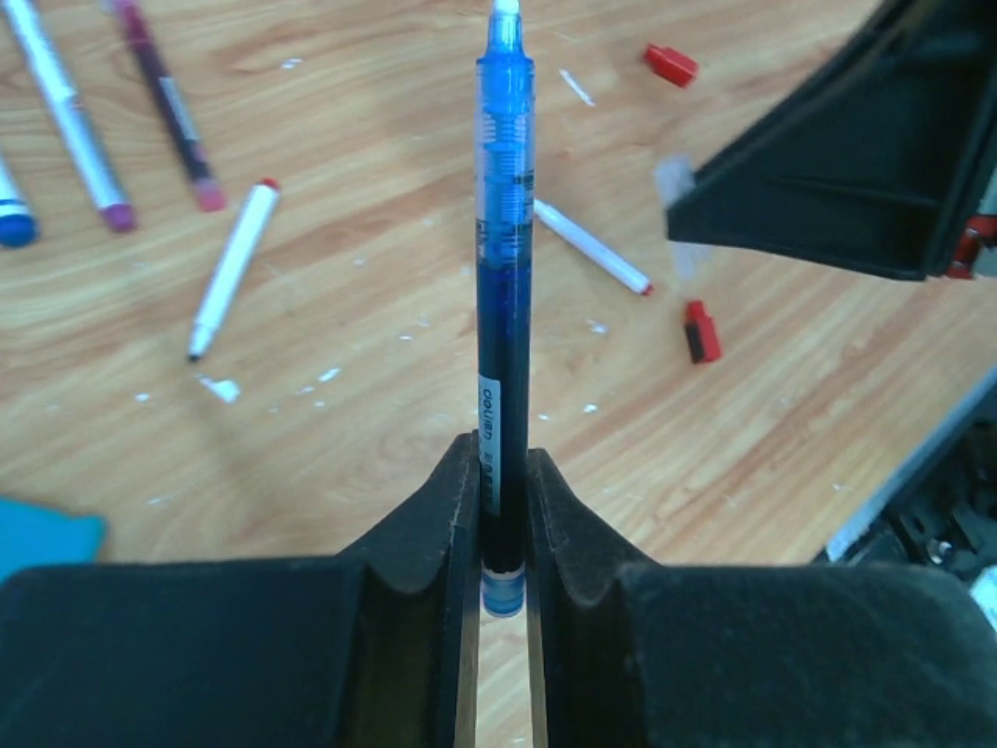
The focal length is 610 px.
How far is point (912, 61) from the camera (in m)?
0.154
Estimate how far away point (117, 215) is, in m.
0.235
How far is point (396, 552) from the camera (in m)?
0.082
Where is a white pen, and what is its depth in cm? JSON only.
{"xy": [257, 209], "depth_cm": 25.6}
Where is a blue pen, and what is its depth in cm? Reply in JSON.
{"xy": [503, 123], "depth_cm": 9.1}
